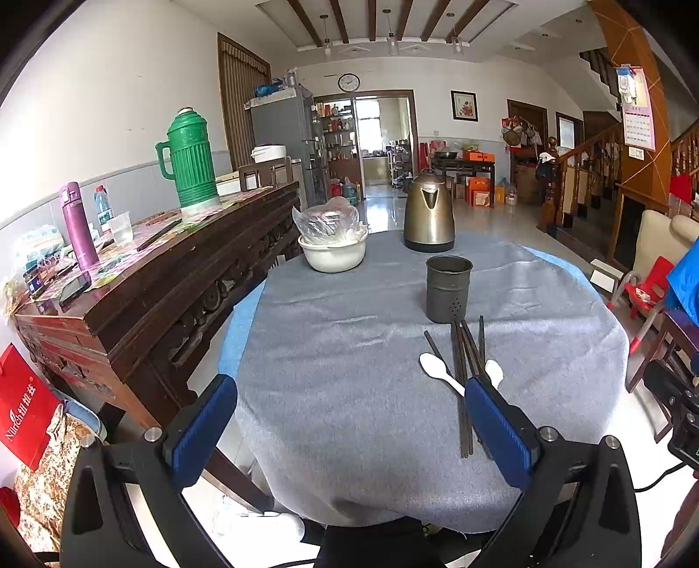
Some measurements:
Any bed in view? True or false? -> False
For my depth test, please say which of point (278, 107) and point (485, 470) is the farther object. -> Ranking point (278, 107) and point (485, 470) by depth, the farther comes out as point (278, 107).
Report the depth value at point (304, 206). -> The range from the camera to point (304, 206) is 2631 millimeters.
